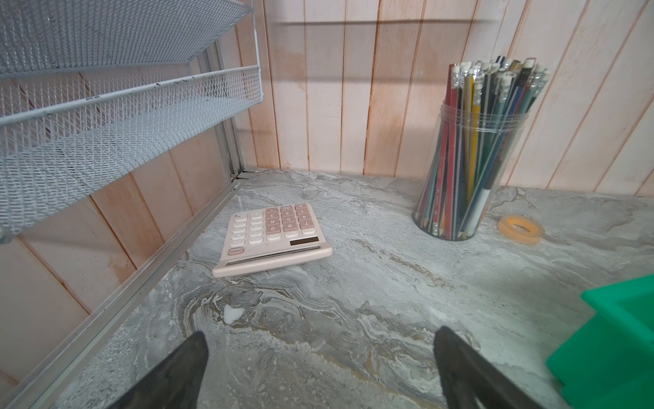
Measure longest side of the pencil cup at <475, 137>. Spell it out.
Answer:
Fifteen centimetres
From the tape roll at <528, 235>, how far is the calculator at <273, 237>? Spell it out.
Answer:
Thirty-three centimetres
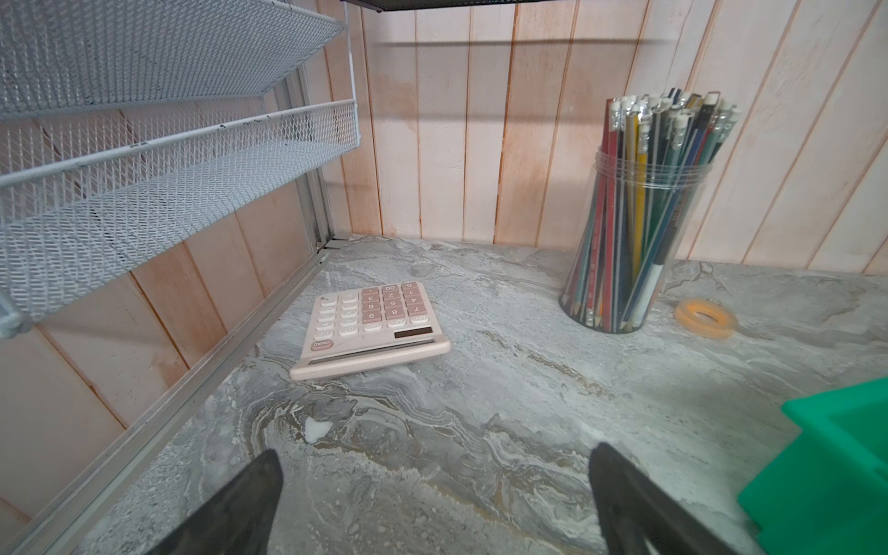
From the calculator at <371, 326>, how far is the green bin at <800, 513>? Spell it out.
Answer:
Twenty-nine centimetres
